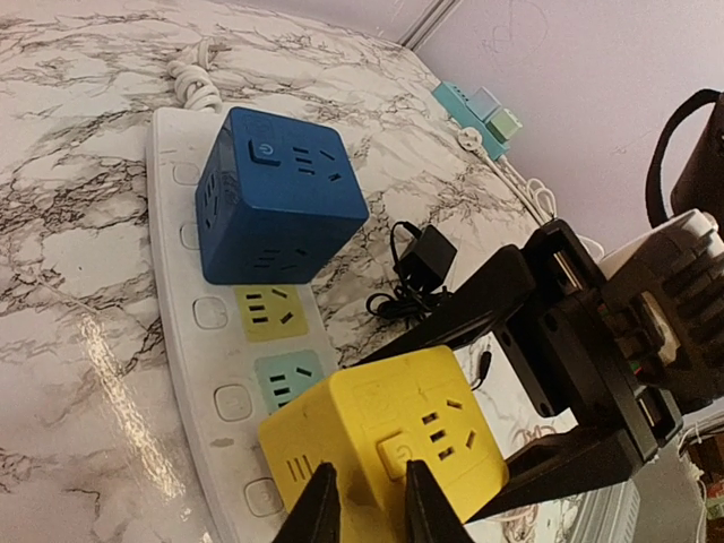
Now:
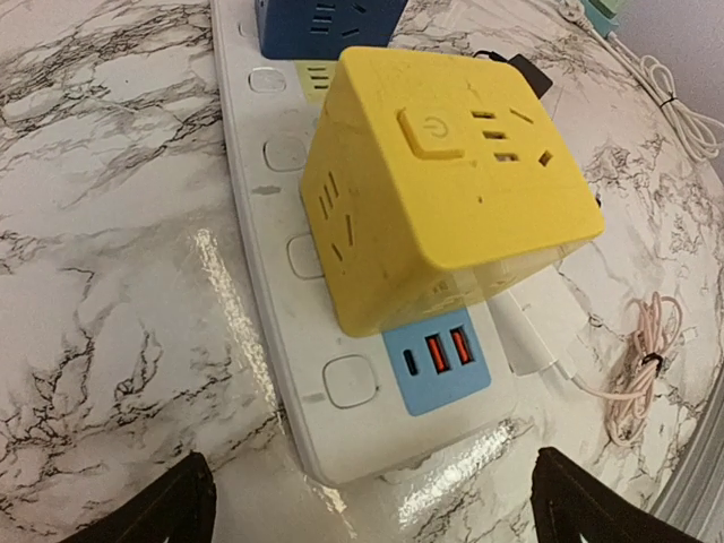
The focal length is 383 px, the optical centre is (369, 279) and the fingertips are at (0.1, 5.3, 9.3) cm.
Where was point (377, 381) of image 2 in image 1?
out of view
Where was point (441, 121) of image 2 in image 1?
[407, 446]
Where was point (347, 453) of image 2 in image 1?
out of view
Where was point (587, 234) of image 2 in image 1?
[496, 493]
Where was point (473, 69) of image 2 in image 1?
[420, 366]
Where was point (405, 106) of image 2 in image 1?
[381, 436]
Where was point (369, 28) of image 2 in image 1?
[306, 265]
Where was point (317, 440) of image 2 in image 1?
out of view
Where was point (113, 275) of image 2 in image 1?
[119, 494]
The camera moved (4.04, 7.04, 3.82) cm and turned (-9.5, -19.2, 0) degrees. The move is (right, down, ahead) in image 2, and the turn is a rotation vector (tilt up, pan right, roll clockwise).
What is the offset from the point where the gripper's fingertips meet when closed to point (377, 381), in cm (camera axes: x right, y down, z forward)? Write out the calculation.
Same point in image 1: out of view, so can't triangulate
Depth ≈ 11.4 cm
Right of the camera = (x − centre x) × depth / focal length = (377 − 369) × 11.4 / 383 = 0.2 cm
Down from the camera = (y − centre y) × depth / focal length = (381 − 279) × 11.4 / 383 = 3.0 cm
From the fingertips = (right, down, depth) − fingertips = (0.2, 3.0, 11.4) − (0.1, 5.3, 9.3) = (0.1, -2.3, 2.1) cm
Between the fingers? no
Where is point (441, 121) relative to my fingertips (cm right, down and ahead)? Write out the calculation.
Same point in image 1: (407, 446)
Lens distortion: too large to triangulate
Depth ≈ 7.5 cm
Right of the camera ≈ 1.5 cm
Down from the camera ≈ -3.3 cm
From the fingertips = (right, down, depth) − fingertips = (1.5, -3.3, 7.5) − (0.1, 5.3, 9.3) = (1.4, -8.6, -1.8) cm
Between the fingers? no
